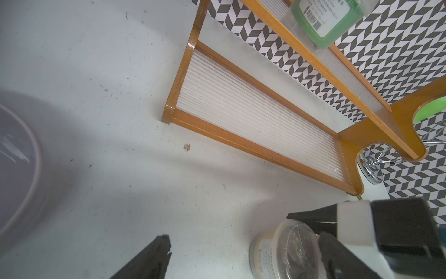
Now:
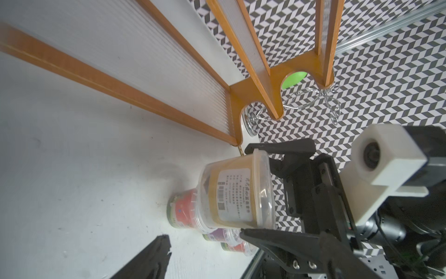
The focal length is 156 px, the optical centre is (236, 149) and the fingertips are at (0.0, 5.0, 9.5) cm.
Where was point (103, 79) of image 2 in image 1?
[248, 143]
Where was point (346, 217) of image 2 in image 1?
out of view
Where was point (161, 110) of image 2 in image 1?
[284, 162]
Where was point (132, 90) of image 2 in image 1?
[263, 149]
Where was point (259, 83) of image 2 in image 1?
[380, 122]
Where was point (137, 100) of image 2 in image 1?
[267, 155]
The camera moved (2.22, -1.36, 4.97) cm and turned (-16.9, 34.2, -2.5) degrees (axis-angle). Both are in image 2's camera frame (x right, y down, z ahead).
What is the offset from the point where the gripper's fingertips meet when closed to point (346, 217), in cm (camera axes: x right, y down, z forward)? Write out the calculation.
Match in image 1: out of view, so can't triangulate
Depth ≈ 14.7 cm
Right of the camera ≈ 10.3 cm
Down from the camera ≈ 5.9 cm
From the fingertips = (right, down, depth) - fingertips = (10.3, 5.9, 14.7) - (0.0, 5.0, 9.5) = (10.3, 0.9, 5.2) cm
If I closed now, would that point be between the fingertips? no
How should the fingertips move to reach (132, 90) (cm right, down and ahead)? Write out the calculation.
Match in image 1: (263, 149)
Lens distortion: small
With the camera's turn undone = (263, 149) rotated by (16.9, -34.2, 2.5) degrees = (165, 97)
Disparity in x = 165 - 132 = 33 px
Pixels from centre = 165 - 236 = -71 px
Depth = (focal length · move right - pixels from centre · move ahead) / disparity = (156 · 2.22 - (-71) · 4.97) / 33 = (346.32 - (-352.87)) / 33 = 699.19 / 33 = 21.2 cm
Right of the camera ≈ -14.2 cm
Down from the camera ≈ -7.5 cm
From the fingertips = (right, down, depth) - fingertips = (-14.2, -7.5, 21.2) - (0.0, 5.0, 9.5) = (-14.2, -12.5, 11.7) cm
If I closed now, would that point be between the fingertips? no
